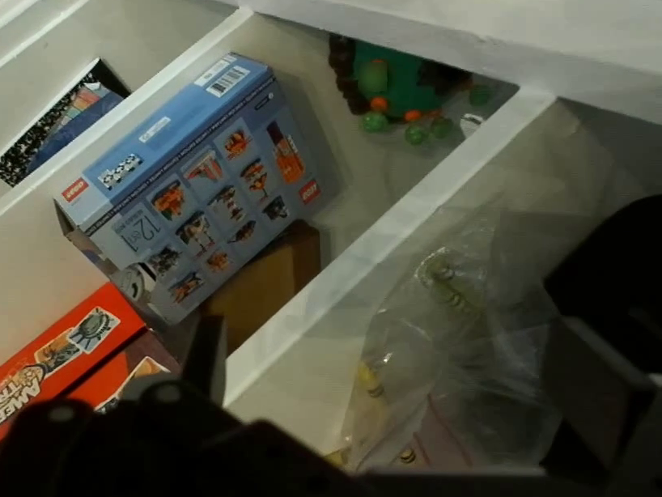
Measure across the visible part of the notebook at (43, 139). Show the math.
Actual span ≈ 18.6 cm
Edge pixels: (0, 179), (114, 75)
Apparent span = √((114 − 0)² + (179 − 75)²) = 154 px
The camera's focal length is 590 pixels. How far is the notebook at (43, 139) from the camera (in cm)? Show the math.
Distance from the camera = focal length × actual span ÷ apparent span = 590 × 18.6 ÷ 154 = 71.3 cm
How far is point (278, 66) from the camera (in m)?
0.524
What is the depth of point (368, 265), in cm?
27.8
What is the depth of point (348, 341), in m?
0.291
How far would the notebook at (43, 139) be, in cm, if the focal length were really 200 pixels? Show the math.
Distance from the camera = focal length × actual span ÷ apparent span = 200 × 18.6 ÷ 154 = 24.2 cm
